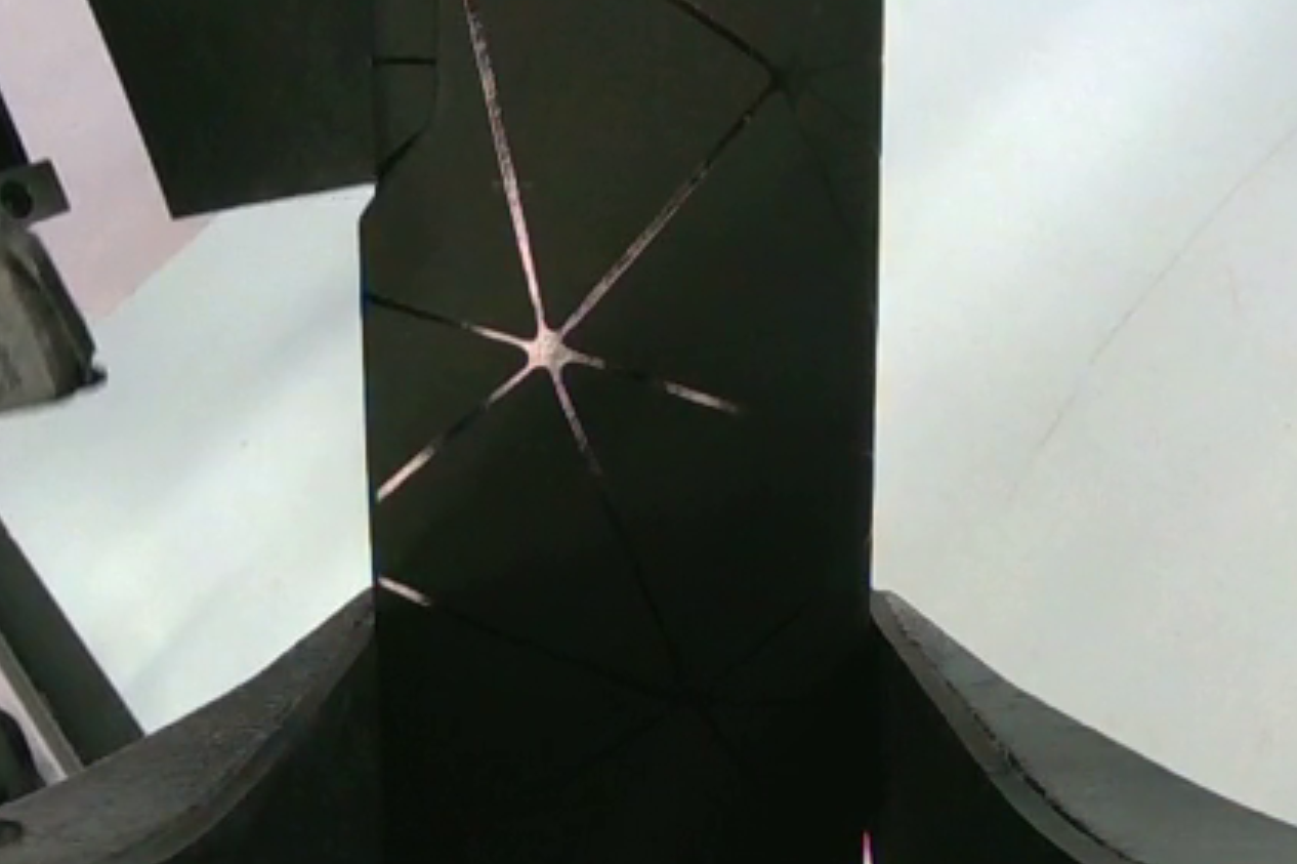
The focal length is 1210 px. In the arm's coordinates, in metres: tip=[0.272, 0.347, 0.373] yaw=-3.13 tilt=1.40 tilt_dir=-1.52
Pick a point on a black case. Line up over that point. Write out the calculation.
Black case: at (628, 345)
Going straight down, the gripper lands at: (631, 611)
Gap right in the image ~ 0.011 m
Gap up in the image ~ 0.013 m
Image right, in the arm's axes = (cos(yaw), sin(yaw)) = (cos(-3.13), sin(-3.13)) = (-1.000, -0.012)
Image up, in the arm's axes = (-sin(yaw), cos(yaw)) = (0.012, -1.000)
Move = gap right * image right + gap up * image up = 0.011 * (-1.000, -0.012) + 0.013 * (0.012, -1.000) = (-0.011, -0.013) m
Goal = tip + move = (0.272, 0.347) + (-0.011, -0.013) = (0.261, 0.334) m
Length of the move = sqrt((-0.011)**2 + (-0.013)**2) = 0.017 m
Lined up already (within 0.02 m)? 0.017 < 0.02, so yes
